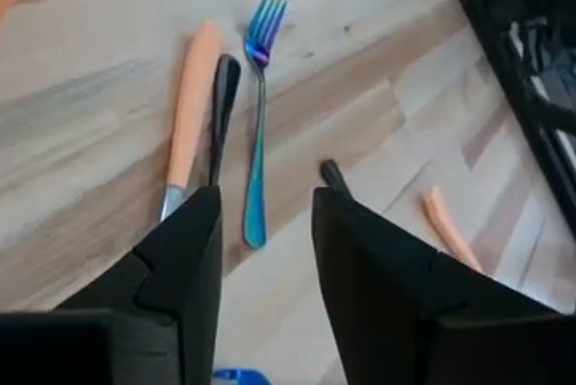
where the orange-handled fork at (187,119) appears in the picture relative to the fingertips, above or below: above
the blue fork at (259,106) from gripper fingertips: 9.6 in
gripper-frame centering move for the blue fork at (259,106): 0.6 in right / 2.2 in down
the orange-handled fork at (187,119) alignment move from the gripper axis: 1.2 in left / 1.8 in down
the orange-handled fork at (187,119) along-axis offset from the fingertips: 7.2 in
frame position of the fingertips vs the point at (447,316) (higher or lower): higher
